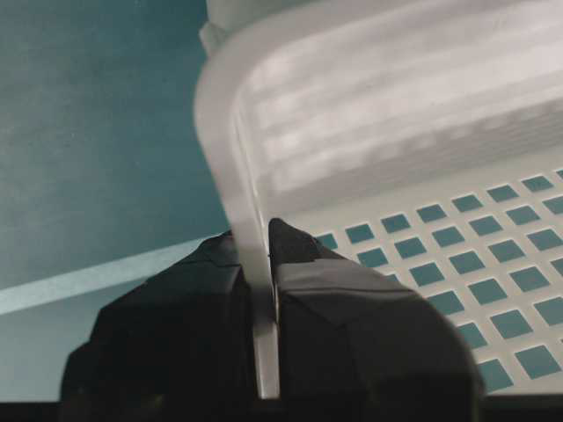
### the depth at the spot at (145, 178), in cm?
23.8

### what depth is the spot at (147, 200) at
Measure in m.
0.244

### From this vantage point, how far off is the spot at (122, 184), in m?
0.238

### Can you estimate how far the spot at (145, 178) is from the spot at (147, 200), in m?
0.011

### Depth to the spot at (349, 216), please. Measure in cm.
25.1

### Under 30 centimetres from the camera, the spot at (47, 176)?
Yes.

